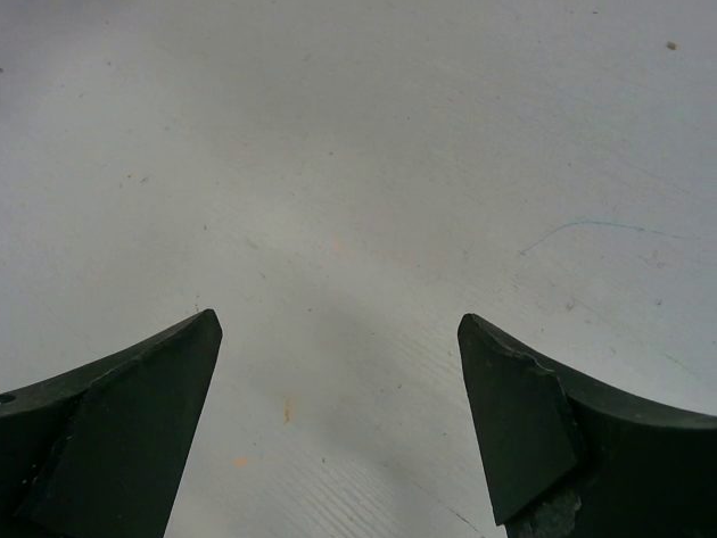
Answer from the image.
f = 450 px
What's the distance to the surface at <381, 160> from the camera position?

From the viewpoint of this photo, the surface at <381, 160> is 30.0 cm away.

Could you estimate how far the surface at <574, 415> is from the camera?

The surface at <574, 415> lies at roughly 7.4 cm from the camera.

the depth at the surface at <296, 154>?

Seen from the camera, the surface at <296, 154> lies at a depth of 31.2 cm.

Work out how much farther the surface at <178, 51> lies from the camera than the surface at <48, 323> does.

In this image, the surface at <178, 51> is behind the surface at <48, 323> by roughly 6.6 cm.

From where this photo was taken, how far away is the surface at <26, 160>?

The surface at <26, 160> sits 34.8 cm from the camera.

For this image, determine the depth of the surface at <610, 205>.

In camera coordinates, the surface at <610, 205> has a depth of 26.7 cm.

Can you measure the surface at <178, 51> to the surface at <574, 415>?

The surface at <178, 51> and the surface at <574, 415> are 39.6 cm apart.

